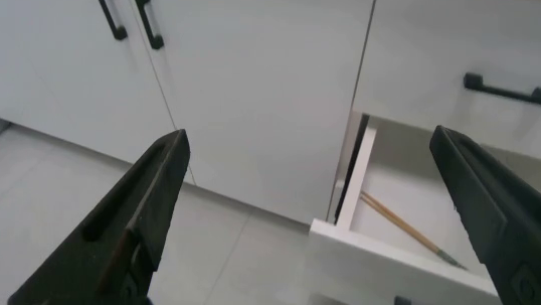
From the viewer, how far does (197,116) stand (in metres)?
0.706

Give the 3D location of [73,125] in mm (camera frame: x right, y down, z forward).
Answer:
(-563, -78, 952)

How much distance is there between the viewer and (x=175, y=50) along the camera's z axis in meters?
0.588

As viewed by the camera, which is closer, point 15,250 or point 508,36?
point 508,36

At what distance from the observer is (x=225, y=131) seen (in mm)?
707

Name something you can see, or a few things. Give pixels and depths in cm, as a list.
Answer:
- drawer (354, 175): 50.7 cm
- chopsticks (409, 231): 58.6 cm

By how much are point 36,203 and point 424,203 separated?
111.5 cm

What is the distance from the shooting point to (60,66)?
2.504 ft

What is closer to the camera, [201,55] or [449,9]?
[449,9]

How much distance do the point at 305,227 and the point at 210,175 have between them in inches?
12.53

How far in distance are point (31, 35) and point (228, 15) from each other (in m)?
0.507

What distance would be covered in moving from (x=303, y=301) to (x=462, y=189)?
0.826m

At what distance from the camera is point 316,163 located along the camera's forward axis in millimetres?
676

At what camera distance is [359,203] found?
0.625m

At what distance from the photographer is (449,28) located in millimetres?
387

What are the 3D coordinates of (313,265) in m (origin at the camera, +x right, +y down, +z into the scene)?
(0.062, 0.165, 0.475)

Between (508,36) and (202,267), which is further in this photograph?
(202,267)

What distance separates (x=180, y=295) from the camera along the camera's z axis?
0.867 metres
